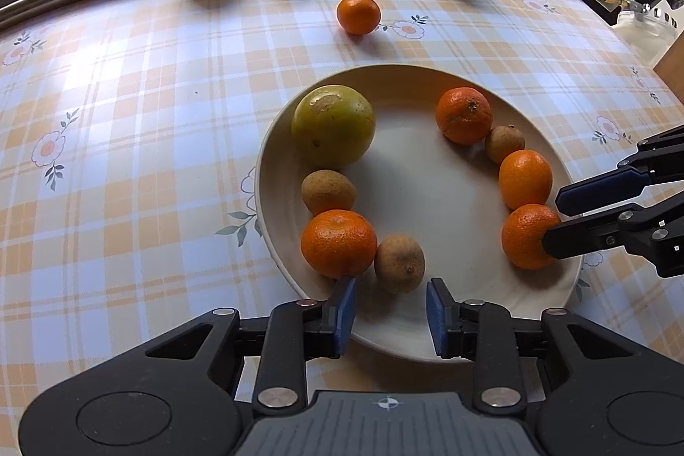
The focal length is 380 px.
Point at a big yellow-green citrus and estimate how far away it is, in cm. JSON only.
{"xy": [333, 126], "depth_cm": 19.4}
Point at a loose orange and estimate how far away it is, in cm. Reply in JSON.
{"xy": [358, 14], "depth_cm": 28.7}
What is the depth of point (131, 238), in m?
0.174
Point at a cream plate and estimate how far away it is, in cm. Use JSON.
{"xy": [437, 204], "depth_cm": 22.9}
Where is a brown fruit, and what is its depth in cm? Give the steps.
Pixel: (399, 263)
Endpoints: (397, 293), (402, 235)
Size in the image = √((402 - 397)² + (293 - 235)²) = 58 px
Physical size ≈ 2.8 cm
Depth = focal length × physical size / size in the image = 380 × 2.8 / 58 = 18.3 cm
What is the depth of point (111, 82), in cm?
22.5
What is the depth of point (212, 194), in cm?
20.1
